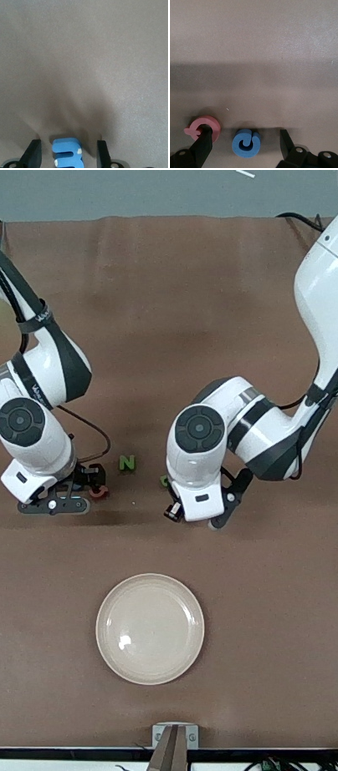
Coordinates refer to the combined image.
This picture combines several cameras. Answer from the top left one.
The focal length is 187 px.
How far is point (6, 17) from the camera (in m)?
0.14
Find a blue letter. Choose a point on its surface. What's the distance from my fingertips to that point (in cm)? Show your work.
Where the fingertips would meet: at (68, 156), depth ≈ 16.4 cm
Blue letter: at (68, 159), depth ≈ 14.8 cm
Ahead = object depth - fingertip depth = 14.8 - 16.4 = -1.6 cm
Right of the fingertips ≈ 0.1 cm
Down from the fingertips ≈ -0.4 cm
Distance = √(ahead² + right² + down²) = √((-1.6)² + 0.1² + (-0.4)²) = 1.7 cm
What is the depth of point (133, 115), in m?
0.15
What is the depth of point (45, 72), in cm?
14.3
